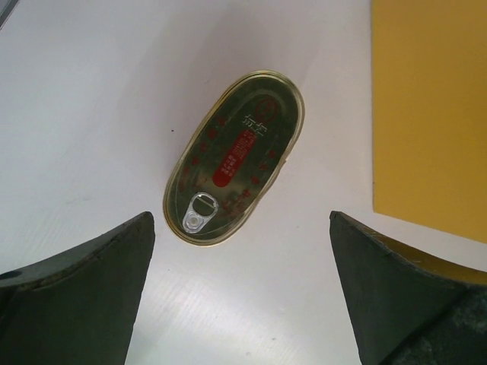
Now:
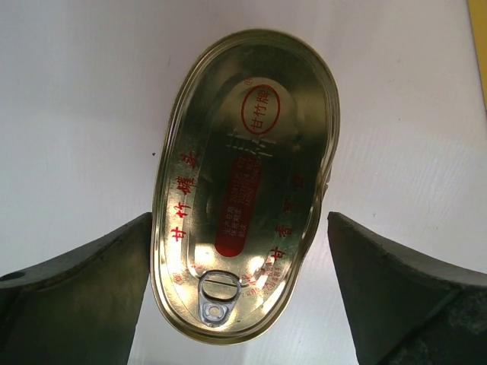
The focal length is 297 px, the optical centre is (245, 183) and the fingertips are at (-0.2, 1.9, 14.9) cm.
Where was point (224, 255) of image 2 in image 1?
[215, 184]
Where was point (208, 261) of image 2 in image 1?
[204, 184]
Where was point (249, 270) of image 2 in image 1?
[226, 199]
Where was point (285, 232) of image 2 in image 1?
[255, 181]
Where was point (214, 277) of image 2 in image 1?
[203, 197]
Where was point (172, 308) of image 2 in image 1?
[169, 210]
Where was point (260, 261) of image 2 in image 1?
[235, 195]
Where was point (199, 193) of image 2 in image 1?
[217, 141]
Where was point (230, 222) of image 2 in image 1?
[227, 165]
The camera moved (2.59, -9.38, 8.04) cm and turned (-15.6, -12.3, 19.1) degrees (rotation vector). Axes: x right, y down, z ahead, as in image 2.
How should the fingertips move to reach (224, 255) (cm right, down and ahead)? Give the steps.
In image 1: (215, 184)
Lens distortion: small
Corrected for the turn = (215, 184) rotated by (15.6, 12.3, -19.1) degrees = (266, 102)
Shift in y = 102 - 255 = -153 px
Pixels from centre = 102 - 183 = -81 px
Depth = (focal length × move down - pixels from centre × move ahead) / shift = (297 × (-9.38) - (-81) × 8.04) / (-153) = (-2785.86 - (-651.24)) / (-153) = -2134.62 / (-153) = 14.0 cm
Right of the camera = (x - centre x) × depth / focal length = (224 - 245) × 14.0 / 297 = -1.0 cm
Down from the camera = (y - centre y) × depth / focal length = (255 - 183) × 14.0 / 297 = 3.4 cm
Offset = (right, down, depth) - fingertips = (-1.0, 3.4, 14.0) - (-0.2, 1.9, 14.9) = (-0.8, 1.5, -0.9) cm
Between the fingers? yes
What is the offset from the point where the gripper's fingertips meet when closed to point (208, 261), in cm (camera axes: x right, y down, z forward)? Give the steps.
In image 1: (204, 184)
Lens distortion: small
Corrected for the turn = (204, 184) rotated by (15.6, 12.3, -19.1) degrees = (256, 106)
Shift in y = 106 - 261 = -155 px
Pixels from centre = 106 - 183 = -77 px
Depth = (focal length × move down - pixels from centre × move ahead) / shift = (297 × (-9.38) - (-77) × 8.04) / (-155) = (-2785.86 - (-619.08)) / (-155) = -2166.78 / (-155) = 14.0 cm
Right of the camera = (x - centre x) × depth / focal length = (208 - 245) × 14.0 / 297 = -1.7 cm
Down from the camera = (y - centre y) × depth / focal length = (261 - 183) × 14.0 / 297 = 3.7 cm
Offset = (right, down, depth) - fingertips = (-1.7, 3.7, 14.0) - (-0.2, 1.9, 14.9) = (-1.5, 1.8, -0.9) cm
Between the fingers? yes
